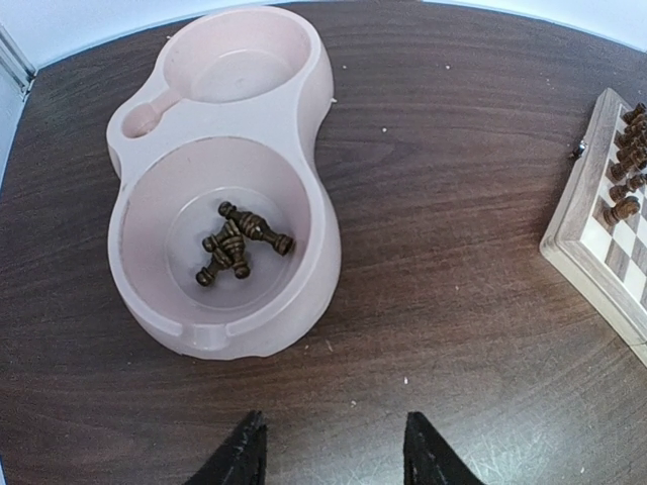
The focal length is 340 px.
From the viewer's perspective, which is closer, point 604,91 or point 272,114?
point 272,114

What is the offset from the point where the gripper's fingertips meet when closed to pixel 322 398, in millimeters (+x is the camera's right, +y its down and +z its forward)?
(-7, 43, 118)

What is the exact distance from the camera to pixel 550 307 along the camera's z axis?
23.9cm

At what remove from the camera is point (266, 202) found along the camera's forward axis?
0.244m

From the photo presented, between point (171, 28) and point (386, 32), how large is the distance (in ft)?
0.821

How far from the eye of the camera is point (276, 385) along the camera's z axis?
0.694 ft

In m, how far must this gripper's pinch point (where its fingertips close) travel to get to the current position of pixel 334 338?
0.130

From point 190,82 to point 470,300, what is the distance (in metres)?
0.299

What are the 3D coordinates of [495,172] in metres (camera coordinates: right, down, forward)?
(0.145, -0.071, 0.272)

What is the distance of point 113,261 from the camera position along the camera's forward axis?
176 mm

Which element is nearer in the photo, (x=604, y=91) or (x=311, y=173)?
(x=311, y=173)

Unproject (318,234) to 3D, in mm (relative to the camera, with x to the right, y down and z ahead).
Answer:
(-8, -10, 190)

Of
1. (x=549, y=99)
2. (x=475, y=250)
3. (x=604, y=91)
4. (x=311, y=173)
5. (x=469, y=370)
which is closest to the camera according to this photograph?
(x=311, y=173)

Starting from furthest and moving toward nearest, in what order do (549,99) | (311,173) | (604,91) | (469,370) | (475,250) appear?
(604,91) → (549,99) → (475,250) → (469,370) → (311,173)

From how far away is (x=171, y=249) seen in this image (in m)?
0.227

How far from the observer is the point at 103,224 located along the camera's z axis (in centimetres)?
23.5

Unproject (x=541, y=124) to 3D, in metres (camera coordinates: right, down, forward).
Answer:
(0.221, -0.136, 0.297)

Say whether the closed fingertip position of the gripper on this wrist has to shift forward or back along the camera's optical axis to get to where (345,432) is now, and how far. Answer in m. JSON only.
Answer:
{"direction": "forward", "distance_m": 0.112}

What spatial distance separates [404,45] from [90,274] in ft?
1.219

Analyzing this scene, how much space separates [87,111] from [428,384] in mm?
402

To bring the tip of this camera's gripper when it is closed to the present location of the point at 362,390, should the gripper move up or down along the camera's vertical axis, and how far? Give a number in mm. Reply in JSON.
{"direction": "down", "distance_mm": 39}

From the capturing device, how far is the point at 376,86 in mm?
292

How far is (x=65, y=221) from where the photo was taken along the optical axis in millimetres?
234

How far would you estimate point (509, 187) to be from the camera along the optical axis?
0.269 m

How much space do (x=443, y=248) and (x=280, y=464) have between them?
194 millimetres

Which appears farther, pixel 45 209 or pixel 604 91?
pixel 604 91

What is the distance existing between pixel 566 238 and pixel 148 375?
13.19 inches
